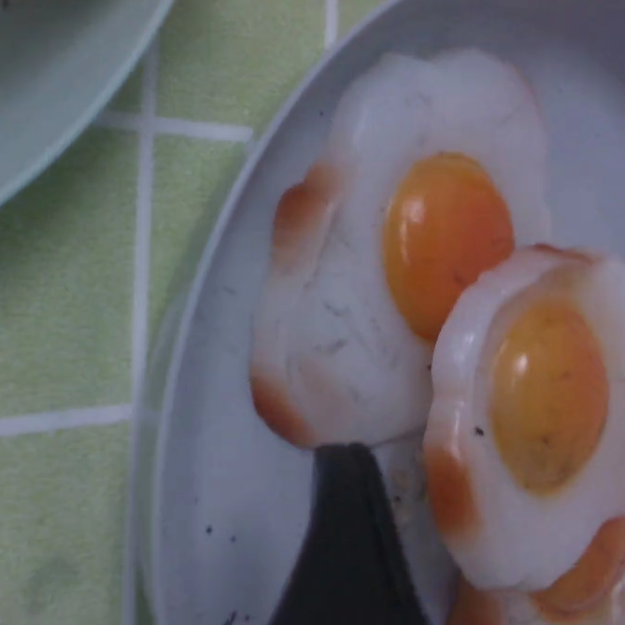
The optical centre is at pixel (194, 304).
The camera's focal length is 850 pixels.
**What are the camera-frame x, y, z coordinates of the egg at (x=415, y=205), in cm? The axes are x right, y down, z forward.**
(4.5, -2.0, 17.3)

